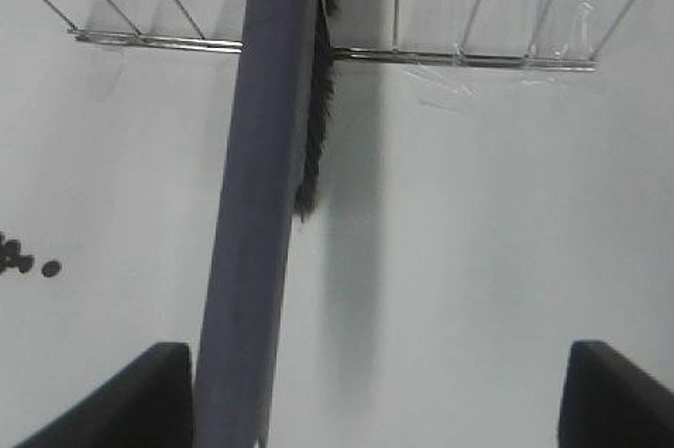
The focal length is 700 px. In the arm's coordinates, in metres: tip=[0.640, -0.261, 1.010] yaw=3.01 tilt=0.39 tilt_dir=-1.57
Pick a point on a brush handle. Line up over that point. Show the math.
Brush handle: at (257, 250)
Spot straight below the gripper: (392, 273)
Gap right in the image ≈ -0.051 m
Gap up in the image ≈ 0.017 m
Image right, in the arm's axes = (cos(yaw), sin(yaw)) = (cos(3.01), sin(3.01)) = (-0.991, 0.131)
Image up, in the arm's axes = (-sin(yaw), cos(yaw)) = (-0.131, -0.991)
Move = gap right * image right + gap up * image up = -0.051 * (-0.991, 0.131) + 0.017 * (-0.131, -0.991) = (0.048, -0.024) m
Goal = tip + move = (0.640, -0.261) + (0.048, -0.024) = (0.688, -0.285) m
Distance to move = sqrt(0.048^2 + (-0.024)^2) = 0.054 m
Lined up already (within 0.02 m)? 0.054 >= 0.02, so no
